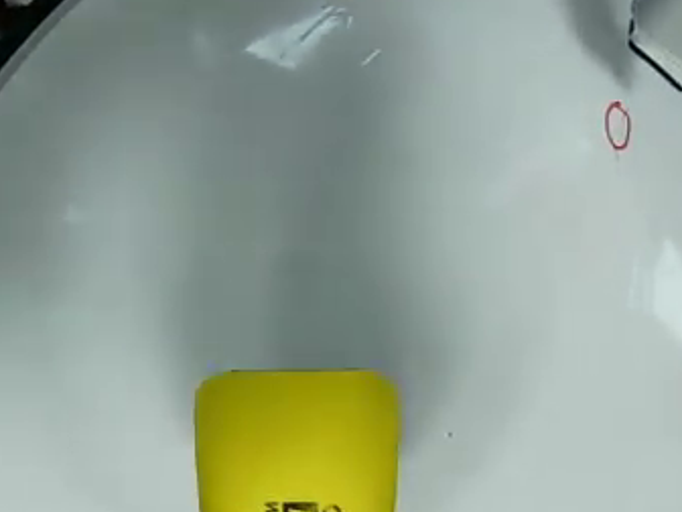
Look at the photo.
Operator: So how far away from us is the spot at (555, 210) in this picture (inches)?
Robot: about 7.0 in
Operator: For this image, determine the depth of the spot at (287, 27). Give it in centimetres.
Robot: about 19.0 cm
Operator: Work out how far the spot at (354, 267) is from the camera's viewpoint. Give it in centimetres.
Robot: about 16.4 cm
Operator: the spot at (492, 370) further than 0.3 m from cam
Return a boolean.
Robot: false
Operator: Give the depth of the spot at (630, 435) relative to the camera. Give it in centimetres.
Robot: about 15.7 cm
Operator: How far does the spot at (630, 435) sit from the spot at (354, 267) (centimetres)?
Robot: about 15.3 cm
